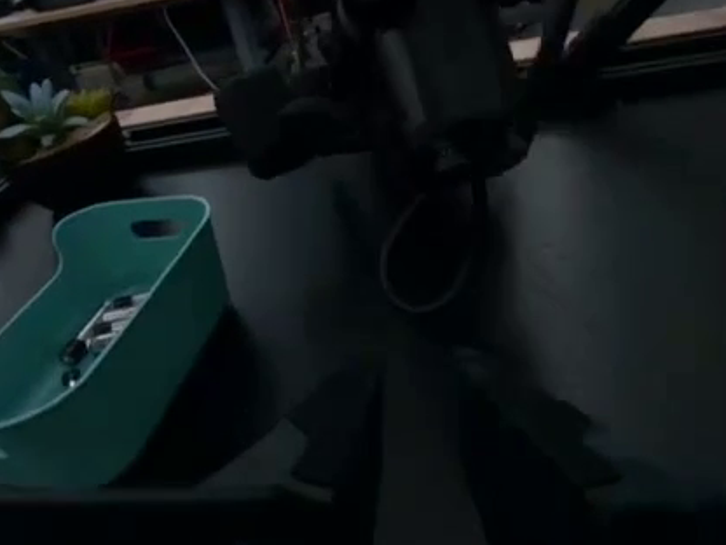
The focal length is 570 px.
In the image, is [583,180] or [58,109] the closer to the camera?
[583,180]

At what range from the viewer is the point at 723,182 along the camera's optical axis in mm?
307

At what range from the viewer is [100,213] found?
31.7cm

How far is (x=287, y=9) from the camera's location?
9.467 feet

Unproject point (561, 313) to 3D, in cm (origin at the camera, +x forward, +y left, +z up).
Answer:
(25.7, -9.0, -1.9)

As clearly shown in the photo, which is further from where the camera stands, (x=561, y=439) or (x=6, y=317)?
(x=6, y=317)

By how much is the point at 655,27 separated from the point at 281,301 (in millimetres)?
398

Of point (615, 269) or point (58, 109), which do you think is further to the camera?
point (58, 109)

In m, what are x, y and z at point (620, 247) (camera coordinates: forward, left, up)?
(0.284, -0.130, 0.013)

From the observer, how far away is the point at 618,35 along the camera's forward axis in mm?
395

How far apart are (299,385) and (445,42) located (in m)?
0.157

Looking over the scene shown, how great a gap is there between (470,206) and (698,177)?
0.419 ft

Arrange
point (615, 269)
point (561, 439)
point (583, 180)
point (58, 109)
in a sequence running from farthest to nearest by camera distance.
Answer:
point (58, 109) > point (583, 180) > point (615, 269) > point (561, 439)

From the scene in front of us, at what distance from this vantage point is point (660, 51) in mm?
423

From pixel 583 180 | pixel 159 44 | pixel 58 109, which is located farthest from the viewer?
pixel 159 44

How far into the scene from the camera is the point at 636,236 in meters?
0.287

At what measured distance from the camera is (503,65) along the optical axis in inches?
8.24

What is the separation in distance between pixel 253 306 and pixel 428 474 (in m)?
0.146

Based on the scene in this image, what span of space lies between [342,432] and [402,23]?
0.614 ft

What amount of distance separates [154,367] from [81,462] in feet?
0.156

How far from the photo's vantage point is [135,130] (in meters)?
0.553

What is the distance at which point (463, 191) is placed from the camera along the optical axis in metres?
0.357

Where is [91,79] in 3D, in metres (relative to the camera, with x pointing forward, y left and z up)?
(3.068, 1.482, 1.053)
